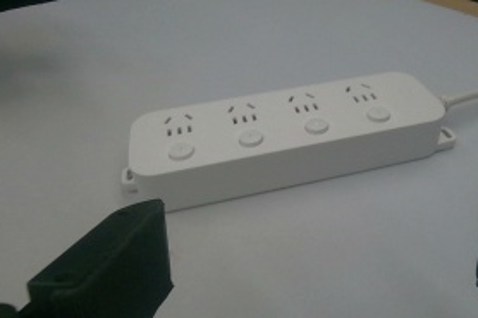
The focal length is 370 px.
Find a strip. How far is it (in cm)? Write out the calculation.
Position in the image: (289, 128)
Edges: (129, 168), (442, 104)
Size in the image = sqrt((442 - 129)^2 + (168 - 104)^2) = 319 px
Real size ≈ 20.0 cm
Depth = focal length * real size / size in the image = 370 * 20.0 / 319 = 23.2 cm
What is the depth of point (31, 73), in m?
0.364
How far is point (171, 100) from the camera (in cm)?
32.0
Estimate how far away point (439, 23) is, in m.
0.407
